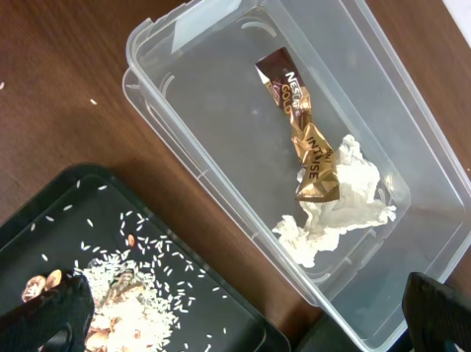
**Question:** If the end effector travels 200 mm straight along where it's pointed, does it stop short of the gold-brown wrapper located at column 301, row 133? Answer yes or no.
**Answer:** Yes

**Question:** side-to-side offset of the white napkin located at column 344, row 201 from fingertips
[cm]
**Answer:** Right 10.0 cm

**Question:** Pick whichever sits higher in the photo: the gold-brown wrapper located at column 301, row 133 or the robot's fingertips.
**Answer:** The gold-brown wrapper located at column 301, row 133

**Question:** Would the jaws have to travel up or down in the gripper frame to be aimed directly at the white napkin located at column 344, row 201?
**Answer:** Down

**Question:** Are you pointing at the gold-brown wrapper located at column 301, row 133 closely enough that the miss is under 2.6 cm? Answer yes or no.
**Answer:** No

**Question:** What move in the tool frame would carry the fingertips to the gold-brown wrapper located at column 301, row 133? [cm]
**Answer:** Right 5.2 cm, down 3.0 cm, forward 23.9 cm

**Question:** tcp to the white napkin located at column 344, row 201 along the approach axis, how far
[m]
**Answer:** 0.225 m

